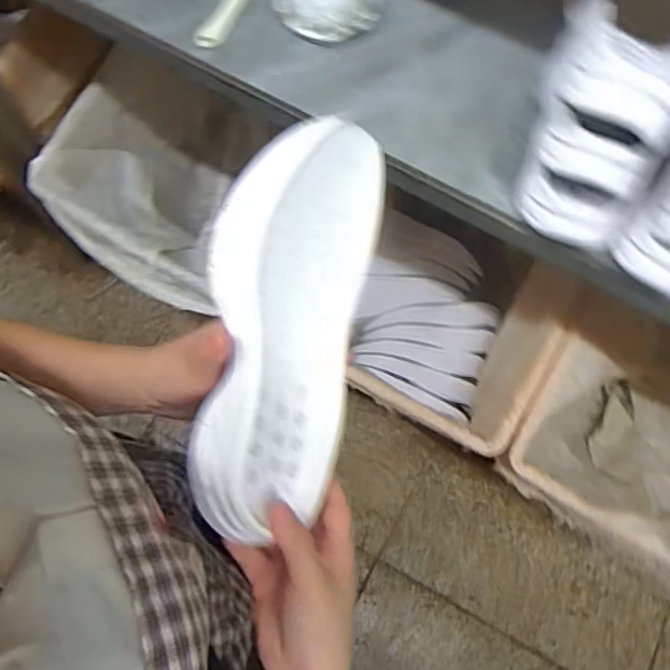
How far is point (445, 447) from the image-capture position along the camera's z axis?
147.1 centimetres

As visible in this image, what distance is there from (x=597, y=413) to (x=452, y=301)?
0.383 m

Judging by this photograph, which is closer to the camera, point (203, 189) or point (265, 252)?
point (265, 252)

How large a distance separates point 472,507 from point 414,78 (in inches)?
41.70

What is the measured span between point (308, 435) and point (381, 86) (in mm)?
387

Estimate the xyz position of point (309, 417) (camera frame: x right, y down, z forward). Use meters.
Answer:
(-0.018, 0.058, 0.425)

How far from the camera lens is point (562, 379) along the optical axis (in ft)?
3.112

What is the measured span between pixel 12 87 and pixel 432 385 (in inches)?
40.01

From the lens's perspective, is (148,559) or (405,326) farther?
(405,326)

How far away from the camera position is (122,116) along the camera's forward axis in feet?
3.984

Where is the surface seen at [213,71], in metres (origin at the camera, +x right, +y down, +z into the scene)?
(-0.127, -0.275, 0.634)

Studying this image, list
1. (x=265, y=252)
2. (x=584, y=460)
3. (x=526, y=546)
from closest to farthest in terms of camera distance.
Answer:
(x=265, y=252)
(x=584, y=460)
(x=526, y=546)

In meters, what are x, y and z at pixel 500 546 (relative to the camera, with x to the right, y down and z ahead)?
(0.377, 0.482, 1.383)

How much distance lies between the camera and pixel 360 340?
1.322 metres

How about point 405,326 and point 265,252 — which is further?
point 405,326

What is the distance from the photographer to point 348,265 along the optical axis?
1.470ft

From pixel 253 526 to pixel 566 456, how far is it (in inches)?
34.96

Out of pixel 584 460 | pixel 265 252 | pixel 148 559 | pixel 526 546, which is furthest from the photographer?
pixel 526 546

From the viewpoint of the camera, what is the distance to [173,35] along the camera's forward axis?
0.640 meters

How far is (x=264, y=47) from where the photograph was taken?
2.088 feet

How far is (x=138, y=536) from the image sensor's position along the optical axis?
29.8cm

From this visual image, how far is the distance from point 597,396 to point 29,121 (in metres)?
1.294

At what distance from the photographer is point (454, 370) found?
1287 mm
